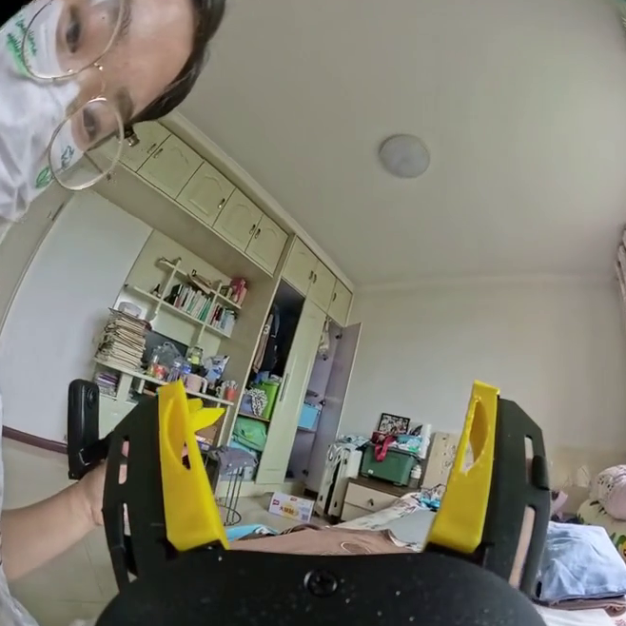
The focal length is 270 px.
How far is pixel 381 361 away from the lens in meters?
3.677

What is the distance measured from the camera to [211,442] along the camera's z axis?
2420mm

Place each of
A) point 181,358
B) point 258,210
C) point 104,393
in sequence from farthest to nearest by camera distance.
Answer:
point 258,210
point 181,358
point 104,393

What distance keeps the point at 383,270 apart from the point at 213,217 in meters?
2.475

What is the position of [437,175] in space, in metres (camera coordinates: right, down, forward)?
(1.178, -1.409, 2.392)

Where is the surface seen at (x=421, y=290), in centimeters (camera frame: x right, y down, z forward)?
(162.0, -38.5, 391.0)

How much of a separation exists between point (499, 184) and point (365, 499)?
3.376 m

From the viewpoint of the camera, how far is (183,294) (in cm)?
294.6

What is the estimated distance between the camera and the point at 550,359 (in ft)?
7.889

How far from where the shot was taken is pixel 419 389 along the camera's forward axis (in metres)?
3.160

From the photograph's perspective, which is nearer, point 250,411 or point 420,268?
point 250,411

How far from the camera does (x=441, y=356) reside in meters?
3.217

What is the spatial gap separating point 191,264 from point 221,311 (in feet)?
2.329

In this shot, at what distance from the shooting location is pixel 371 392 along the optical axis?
350.6cm

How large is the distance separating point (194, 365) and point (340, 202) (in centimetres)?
247.9

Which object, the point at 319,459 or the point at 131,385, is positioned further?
the point at 319,459

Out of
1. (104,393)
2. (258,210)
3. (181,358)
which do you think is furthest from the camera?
(258,210)

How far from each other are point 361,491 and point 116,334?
8.830ft

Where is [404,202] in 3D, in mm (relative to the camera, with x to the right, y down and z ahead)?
(983, -1259, 2834)

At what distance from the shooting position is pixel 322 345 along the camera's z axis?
13.280 ft

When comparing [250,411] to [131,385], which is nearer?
[131,385]

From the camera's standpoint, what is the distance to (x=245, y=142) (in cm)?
259.3

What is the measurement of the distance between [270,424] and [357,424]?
118.4cm
